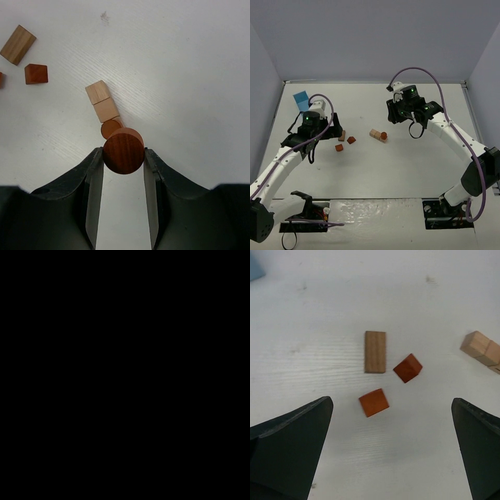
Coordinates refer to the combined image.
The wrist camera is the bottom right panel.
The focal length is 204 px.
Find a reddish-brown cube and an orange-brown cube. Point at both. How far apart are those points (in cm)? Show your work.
Reddish-brown cube: pixel (408, 368), depth ~ 30.2 cm
Orange-brown cube: pixel (373, 402), depth ~ 28.4 cm
Offset in the image plane ~ 6.8 cm
Depth offset = 30.2 - 28.4 = 1.8 cm
Straight-line distance = sqrt(offset in the image plane**2 + depth offset**2) = sqrt(6.8**2 + 1.8**2) = 7.0 cm
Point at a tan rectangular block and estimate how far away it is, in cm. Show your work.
Location: (375, 352)
Edges: (375, 331), (375, 373)
Apparent size = 373 - 331 = 42 px
Real size ~ 6.0 cm
Distance = focal length * real size / apparent size = 204 * 6.0 / 42 = 29.1 cm
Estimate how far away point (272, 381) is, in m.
0.267
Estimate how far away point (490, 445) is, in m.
0.088
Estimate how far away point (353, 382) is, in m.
0.295
